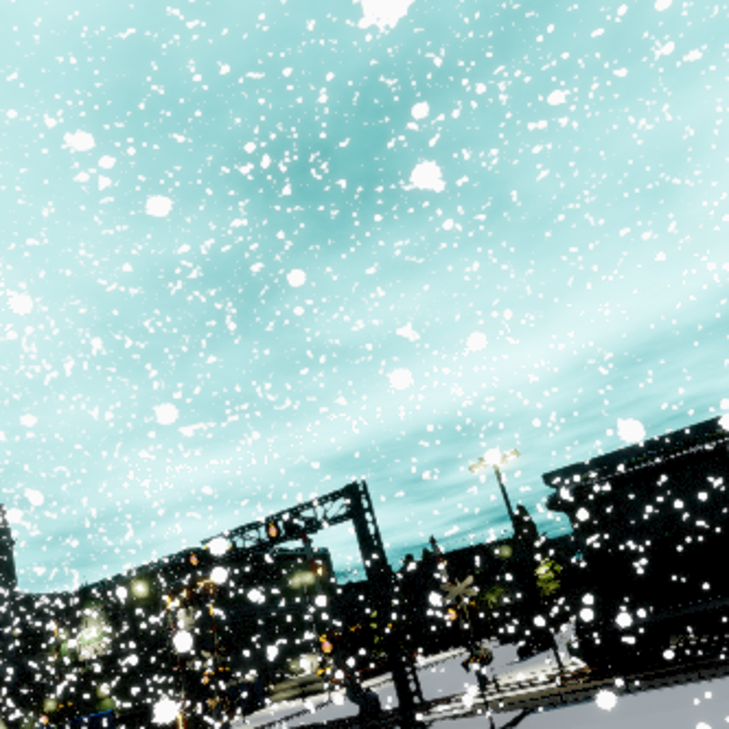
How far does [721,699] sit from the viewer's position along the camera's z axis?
17824 millimetres

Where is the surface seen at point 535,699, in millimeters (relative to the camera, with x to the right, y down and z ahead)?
(5704, 11465, 23042)

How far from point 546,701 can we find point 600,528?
2358cm

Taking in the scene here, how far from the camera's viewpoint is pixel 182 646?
502 cm

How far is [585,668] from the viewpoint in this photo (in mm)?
28568

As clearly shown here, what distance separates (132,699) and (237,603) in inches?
586

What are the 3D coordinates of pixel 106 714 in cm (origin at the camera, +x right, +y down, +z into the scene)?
(-1637, 2232, 4127)

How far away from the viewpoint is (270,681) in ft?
208

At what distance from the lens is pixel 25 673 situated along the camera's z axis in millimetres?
59209

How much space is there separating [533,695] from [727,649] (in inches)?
275

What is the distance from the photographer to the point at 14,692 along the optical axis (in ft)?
184

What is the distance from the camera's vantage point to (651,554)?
26.5 metres

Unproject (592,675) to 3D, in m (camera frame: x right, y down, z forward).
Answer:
(8.68, 12.15, 26.49)

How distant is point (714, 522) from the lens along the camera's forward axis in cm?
4155

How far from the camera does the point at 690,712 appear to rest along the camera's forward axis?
15752 millimetres
